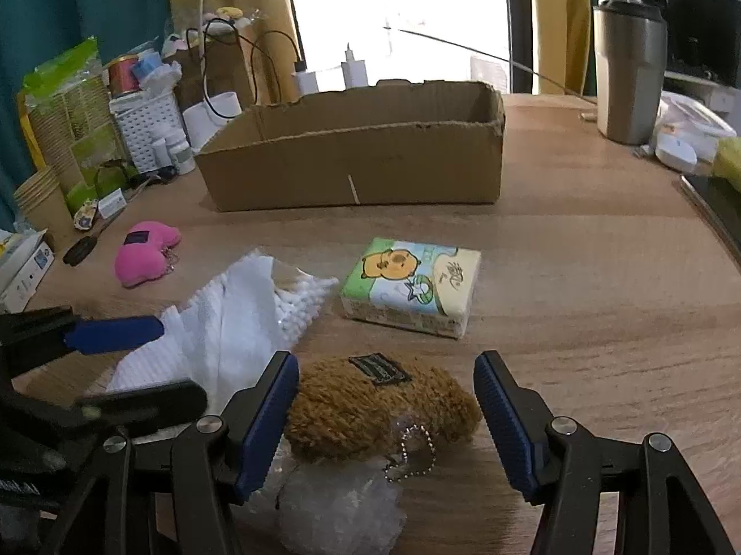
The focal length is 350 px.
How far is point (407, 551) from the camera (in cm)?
10.0
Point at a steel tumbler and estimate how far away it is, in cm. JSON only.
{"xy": [628, 69], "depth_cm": 25.5}
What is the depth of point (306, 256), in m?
0.244
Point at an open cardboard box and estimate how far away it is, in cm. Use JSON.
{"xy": [357, 155], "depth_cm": 24.2}
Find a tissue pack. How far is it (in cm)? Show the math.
Pixel: (413, 287)
Endpoints: (350, 272), (472, 296)
Size in the image = √((472 − 350)² + (296 − 272)²) = 124 px
Physical size ≈ 6.4 cm
Distance from the camera = focal length × physical size / size in the image = 350 × 6.4 / 124 = 18.1 cm
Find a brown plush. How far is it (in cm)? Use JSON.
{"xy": [379, 406], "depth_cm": 10.6}
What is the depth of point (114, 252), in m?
0.300
